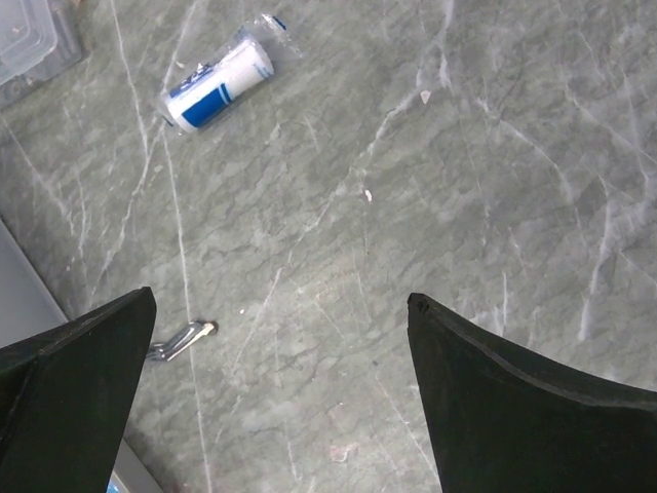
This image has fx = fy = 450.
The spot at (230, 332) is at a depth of 34.2 cm.
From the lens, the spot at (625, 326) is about 27.0 cm away.
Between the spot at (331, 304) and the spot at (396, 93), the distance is 15.1 cm.
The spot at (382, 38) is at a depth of 30.3 cm.
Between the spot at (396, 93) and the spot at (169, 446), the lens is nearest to the spot at (396, 93).
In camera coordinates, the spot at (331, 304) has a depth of 31.9 cm.
